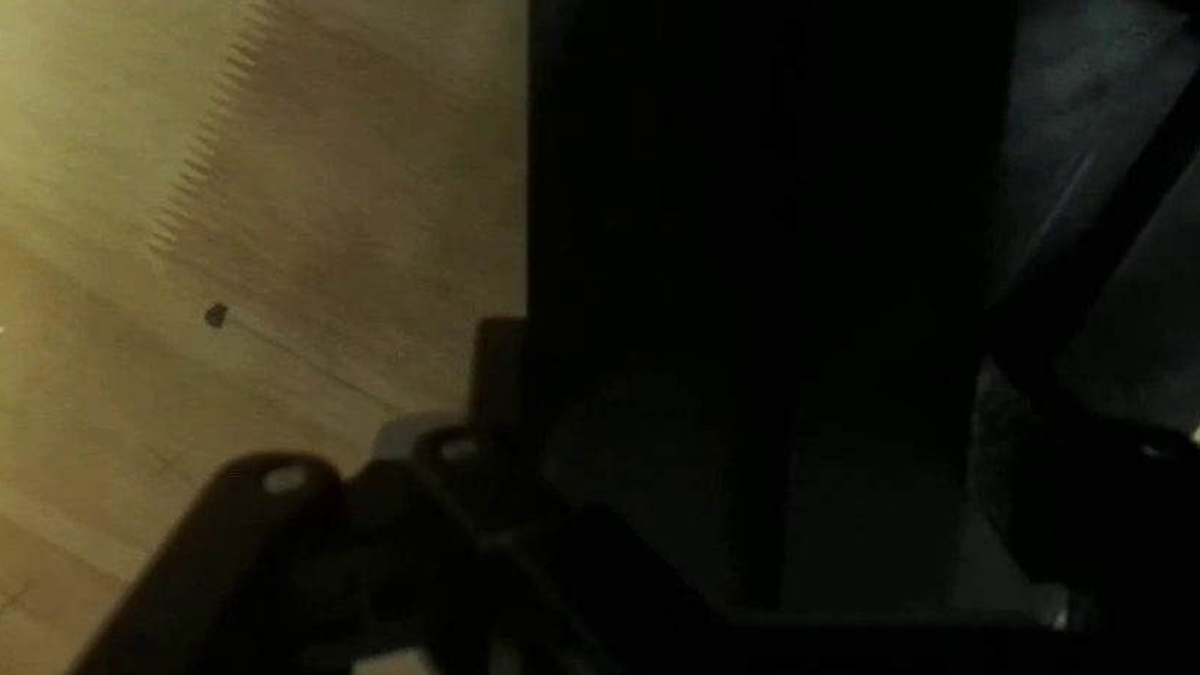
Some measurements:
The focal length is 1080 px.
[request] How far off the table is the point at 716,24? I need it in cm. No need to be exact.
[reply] 8
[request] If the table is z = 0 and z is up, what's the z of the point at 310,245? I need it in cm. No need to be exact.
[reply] 0
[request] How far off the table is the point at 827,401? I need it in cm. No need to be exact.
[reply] 8
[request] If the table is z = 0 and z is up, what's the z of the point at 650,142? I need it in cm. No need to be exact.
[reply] 9
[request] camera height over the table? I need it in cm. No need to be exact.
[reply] 23
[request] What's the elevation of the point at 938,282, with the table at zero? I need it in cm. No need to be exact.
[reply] 8
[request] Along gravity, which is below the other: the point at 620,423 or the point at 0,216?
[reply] point at 0,216
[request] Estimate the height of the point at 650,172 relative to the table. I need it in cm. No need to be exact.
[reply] 9
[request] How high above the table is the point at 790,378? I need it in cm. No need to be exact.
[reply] 8
